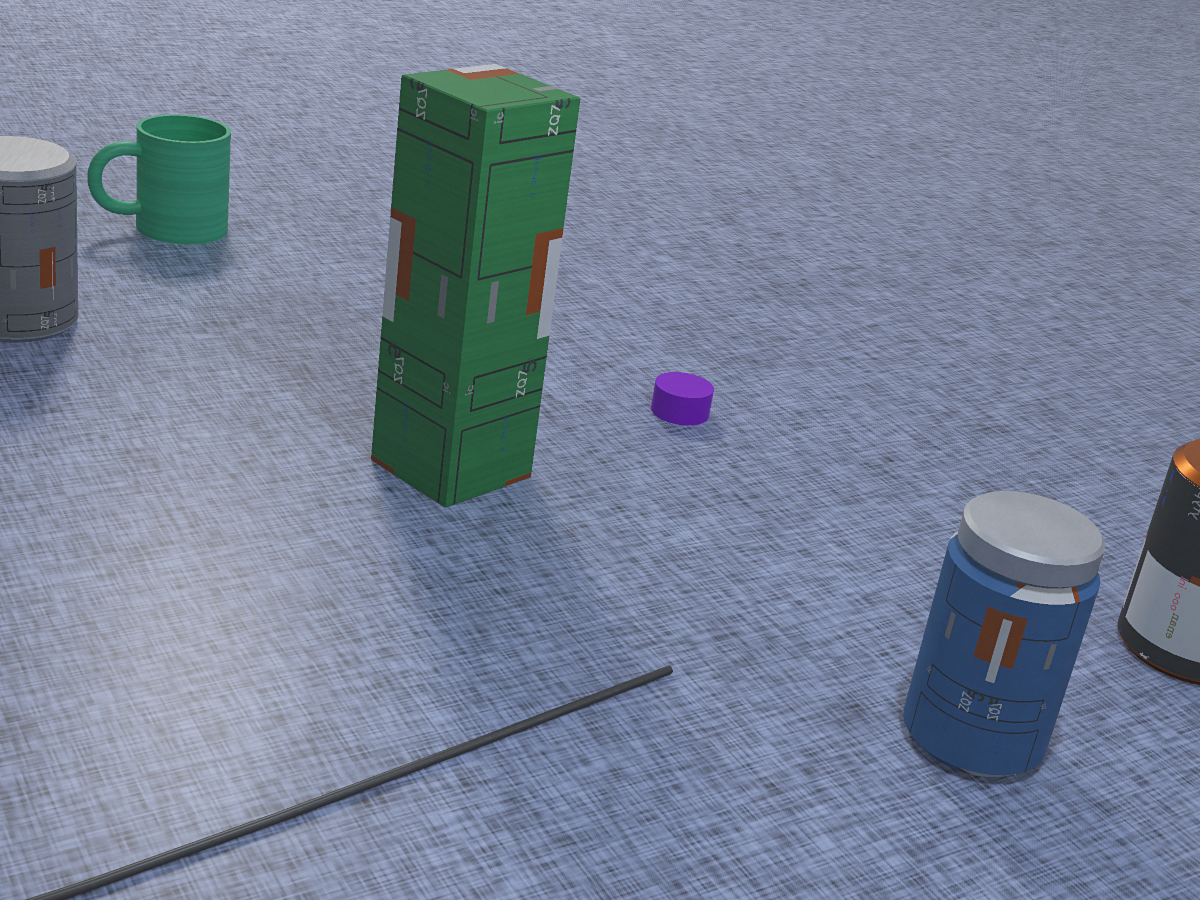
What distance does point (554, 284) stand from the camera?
881 millimetres

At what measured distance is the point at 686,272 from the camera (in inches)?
49.93

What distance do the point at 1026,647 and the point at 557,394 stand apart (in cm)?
41.7

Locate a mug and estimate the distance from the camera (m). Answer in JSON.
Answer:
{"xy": [173, 178], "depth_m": 1.157}

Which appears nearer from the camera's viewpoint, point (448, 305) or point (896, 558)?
point (448, 305)

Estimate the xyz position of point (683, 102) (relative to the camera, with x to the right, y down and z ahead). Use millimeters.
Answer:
(88, -367, 1718)

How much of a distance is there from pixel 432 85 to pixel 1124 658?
1.518 feet

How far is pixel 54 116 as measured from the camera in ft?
4.587

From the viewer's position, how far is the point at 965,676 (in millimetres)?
718

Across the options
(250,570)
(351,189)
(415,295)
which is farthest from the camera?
(351,189)

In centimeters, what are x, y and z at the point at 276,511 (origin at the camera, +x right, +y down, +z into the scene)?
(-17.2, 3.3, 86.6)

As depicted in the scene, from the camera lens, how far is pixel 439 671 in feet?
2.485

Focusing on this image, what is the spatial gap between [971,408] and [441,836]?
0.582 m

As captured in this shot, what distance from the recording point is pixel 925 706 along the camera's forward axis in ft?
2.429

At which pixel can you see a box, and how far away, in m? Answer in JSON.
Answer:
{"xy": [470, 277], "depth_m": 0.831}

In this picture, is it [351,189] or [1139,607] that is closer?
[1139,607]

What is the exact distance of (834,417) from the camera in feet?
3.499

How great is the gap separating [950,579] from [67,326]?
0.589 metres

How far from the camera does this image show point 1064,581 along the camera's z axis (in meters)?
0.692
